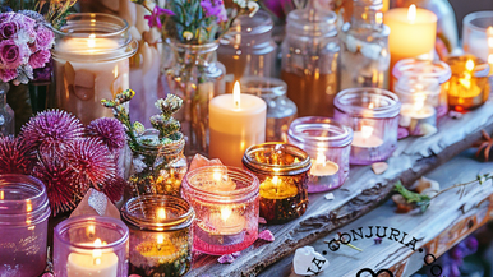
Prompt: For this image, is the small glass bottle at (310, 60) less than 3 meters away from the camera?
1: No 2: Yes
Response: 2: Yes

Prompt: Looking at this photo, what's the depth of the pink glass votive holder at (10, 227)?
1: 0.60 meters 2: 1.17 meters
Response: 2: 1.17 meters

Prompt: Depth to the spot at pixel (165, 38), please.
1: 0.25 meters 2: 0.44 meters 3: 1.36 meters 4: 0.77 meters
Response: 3: 1.36 meters

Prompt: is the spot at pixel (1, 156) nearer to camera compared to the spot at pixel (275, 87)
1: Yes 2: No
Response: 1: Yes

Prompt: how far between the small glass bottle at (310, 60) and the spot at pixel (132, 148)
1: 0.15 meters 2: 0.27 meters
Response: 2: 0.27 meters

